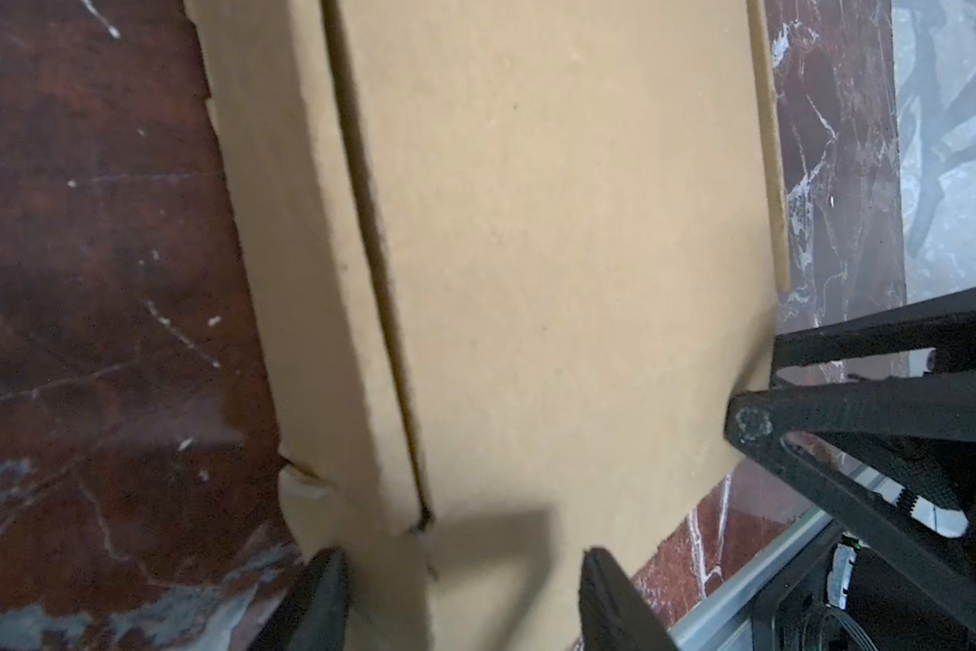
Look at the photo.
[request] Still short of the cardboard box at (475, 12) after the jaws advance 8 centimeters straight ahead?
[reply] no
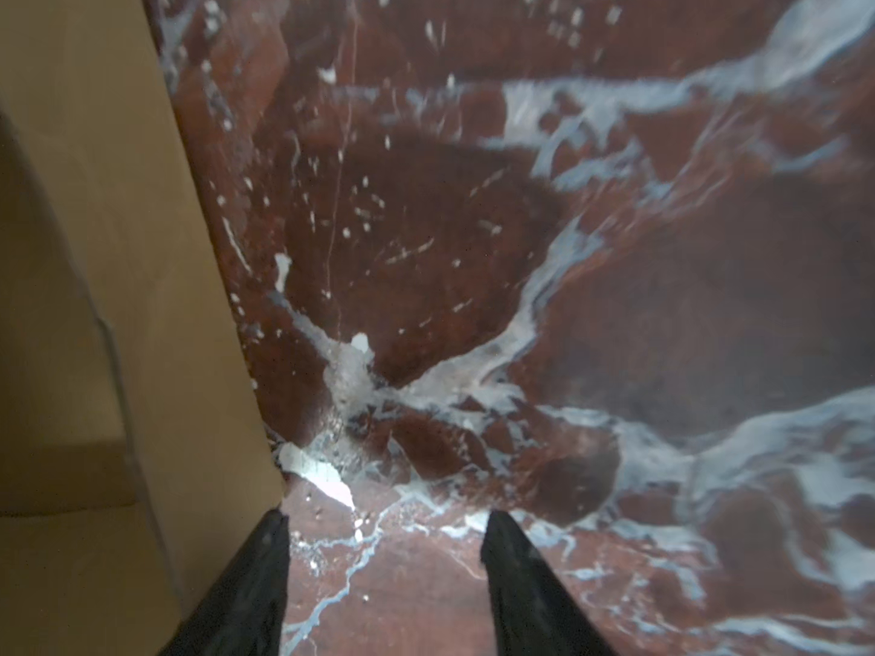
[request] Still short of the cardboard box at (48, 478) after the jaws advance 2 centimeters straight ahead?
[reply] yes
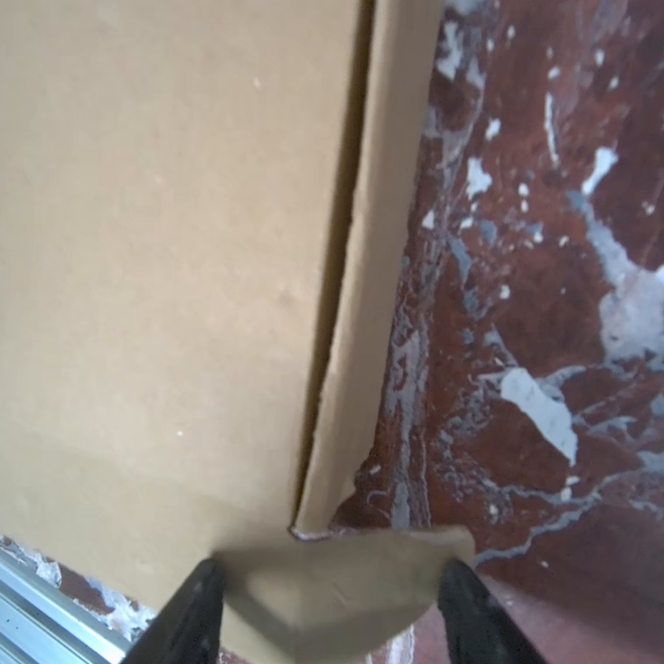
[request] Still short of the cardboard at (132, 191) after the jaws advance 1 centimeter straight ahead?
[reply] yes
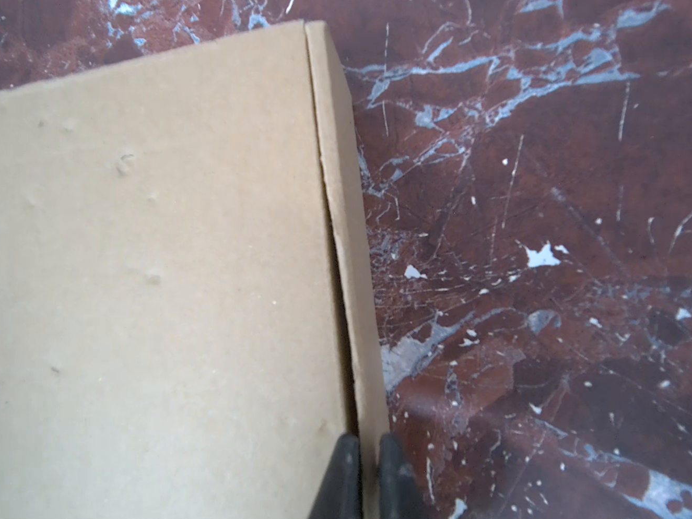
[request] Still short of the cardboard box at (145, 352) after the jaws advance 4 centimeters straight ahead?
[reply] no
